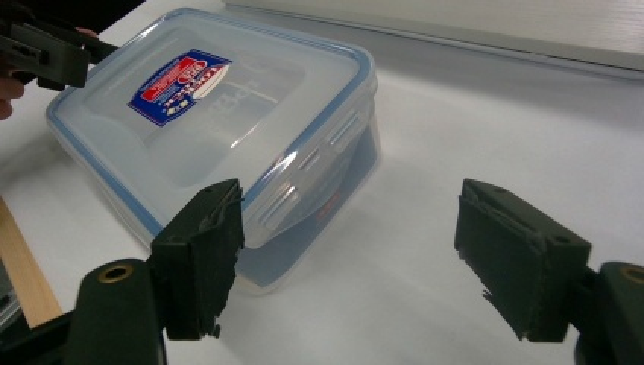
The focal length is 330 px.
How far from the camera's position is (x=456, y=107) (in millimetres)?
209

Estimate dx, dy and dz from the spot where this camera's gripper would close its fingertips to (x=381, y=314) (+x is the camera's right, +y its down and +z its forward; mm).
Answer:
(20, 56, 43)

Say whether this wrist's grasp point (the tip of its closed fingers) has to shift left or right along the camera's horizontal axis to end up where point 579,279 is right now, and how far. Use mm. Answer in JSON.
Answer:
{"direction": "right", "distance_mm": 43}

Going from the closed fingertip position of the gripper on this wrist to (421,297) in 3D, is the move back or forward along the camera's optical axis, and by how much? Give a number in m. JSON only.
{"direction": "forward", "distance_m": 0.042}

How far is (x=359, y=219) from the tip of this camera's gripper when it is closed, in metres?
0.076

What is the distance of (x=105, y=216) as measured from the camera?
0.248 m

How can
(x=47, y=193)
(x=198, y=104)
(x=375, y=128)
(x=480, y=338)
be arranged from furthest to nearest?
(x=47, y=193), (x=375, y=128), (x=198, y=104), (x=480, y=338)

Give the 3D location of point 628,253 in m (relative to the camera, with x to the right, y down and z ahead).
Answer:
(0.132, 0.030, 0.141)

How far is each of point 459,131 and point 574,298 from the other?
14.7 cm

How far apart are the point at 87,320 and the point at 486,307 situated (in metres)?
0.148

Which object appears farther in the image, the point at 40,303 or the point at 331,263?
the point at 40,303

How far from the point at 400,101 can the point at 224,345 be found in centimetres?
18.4

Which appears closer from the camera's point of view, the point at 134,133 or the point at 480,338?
the point at 480,338

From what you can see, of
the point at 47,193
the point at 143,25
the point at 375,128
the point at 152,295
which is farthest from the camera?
the point at 143,25

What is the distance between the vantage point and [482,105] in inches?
8.04

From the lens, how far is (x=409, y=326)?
0.489 feet

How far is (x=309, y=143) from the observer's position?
13.4 cm

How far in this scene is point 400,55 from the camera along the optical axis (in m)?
0.252

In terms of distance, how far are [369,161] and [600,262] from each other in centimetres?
12.0

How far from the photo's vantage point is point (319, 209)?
193 millimetres

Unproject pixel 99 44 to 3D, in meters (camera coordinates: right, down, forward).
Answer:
(-0.177, -0.109, 0.261)

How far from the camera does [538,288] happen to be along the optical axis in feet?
0.221

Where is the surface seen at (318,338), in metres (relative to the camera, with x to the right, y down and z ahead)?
(-0.002, 0.075, 0.157)

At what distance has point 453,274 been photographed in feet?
0.511

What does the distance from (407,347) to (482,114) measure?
14.0 centimetres

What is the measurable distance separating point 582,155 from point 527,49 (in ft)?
0.262

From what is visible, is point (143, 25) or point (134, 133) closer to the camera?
point (134, 133)
